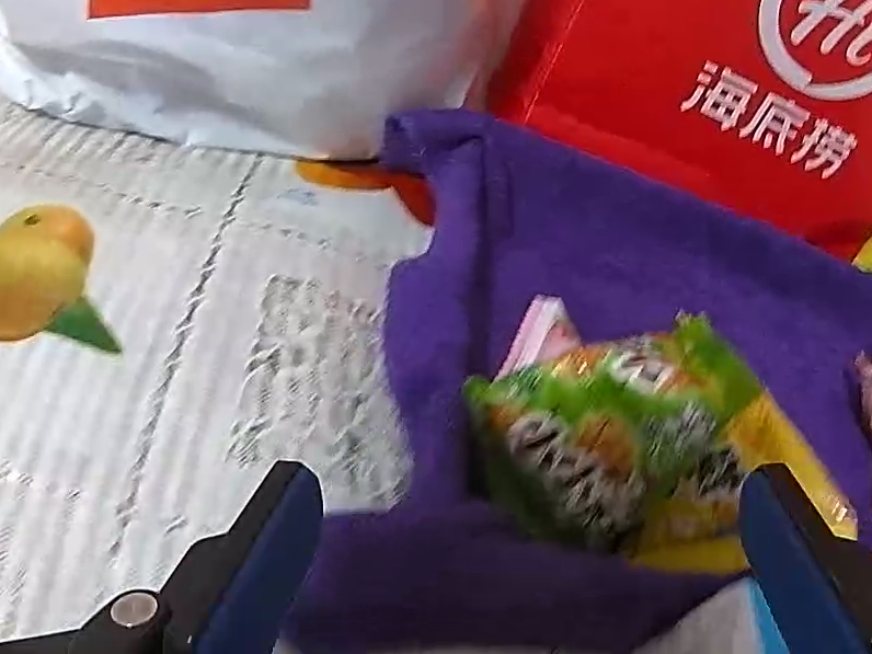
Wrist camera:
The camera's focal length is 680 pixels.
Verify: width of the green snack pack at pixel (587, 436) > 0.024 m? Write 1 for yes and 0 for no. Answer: 1
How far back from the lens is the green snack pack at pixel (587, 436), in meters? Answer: about 0.174 m
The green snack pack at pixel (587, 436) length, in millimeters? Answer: about 71 mm
